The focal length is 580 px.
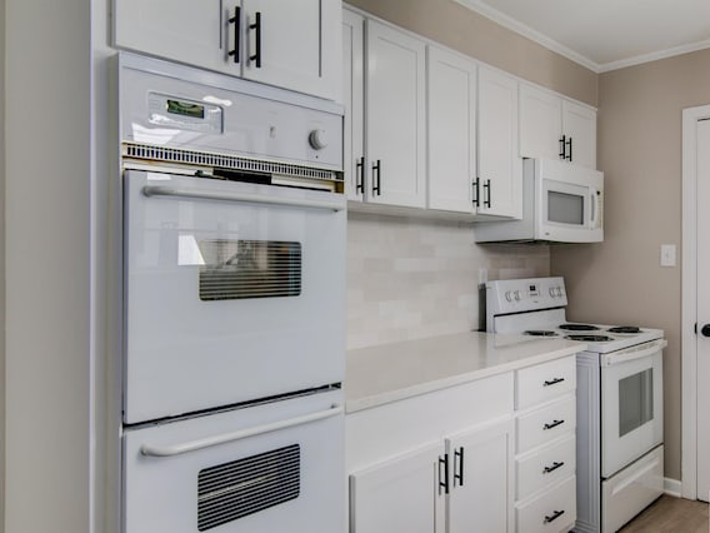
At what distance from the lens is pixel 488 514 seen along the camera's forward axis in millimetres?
2148

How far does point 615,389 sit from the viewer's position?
275 cm

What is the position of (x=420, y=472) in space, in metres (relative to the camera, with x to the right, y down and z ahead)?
(0.21, 0.67, 1.88)

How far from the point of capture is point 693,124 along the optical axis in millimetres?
3205

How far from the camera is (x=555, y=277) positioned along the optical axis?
3.65 m

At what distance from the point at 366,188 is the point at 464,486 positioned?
3.68 ft

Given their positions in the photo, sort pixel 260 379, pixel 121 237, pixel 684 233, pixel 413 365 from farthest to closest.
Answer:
pixel 684 233, pixel 413 365, pixel 260 379, pixel 121 237

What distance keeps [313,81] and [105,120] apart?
1.85 feet

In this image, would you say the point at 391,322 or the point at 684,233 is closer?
the point at 391,322

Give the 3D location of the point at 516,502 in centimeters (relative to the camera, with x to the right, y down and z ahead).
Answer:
(64, 94, 231)

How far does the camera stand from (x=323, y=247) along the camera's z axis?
1496 millimetres

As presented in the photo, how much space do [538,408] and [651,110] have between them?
6.57 ft

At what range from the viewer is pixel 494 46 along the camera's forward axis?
2825mm

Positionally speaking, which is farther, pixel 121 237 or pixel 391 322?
pixel 391 322

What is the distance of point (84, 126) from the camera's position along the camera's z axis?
45.2 inches

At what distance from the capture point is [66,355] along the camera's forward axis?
47.2 inches

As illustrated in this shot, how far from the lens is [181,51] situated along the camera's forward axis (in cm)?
126

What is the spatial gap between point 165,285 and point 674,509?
307 cm

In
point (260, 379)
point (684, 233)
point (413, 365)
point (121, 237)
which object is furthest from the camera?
point (684, 233)

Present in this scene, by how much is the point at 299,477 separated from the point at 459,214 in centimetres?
156

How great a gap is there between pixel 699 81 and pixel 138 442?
3.38 m

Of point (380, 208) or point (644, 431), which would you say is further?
point (644, 431)

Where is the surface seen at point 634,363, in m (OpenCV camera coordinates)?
(1.40, 0.48, 2.90)
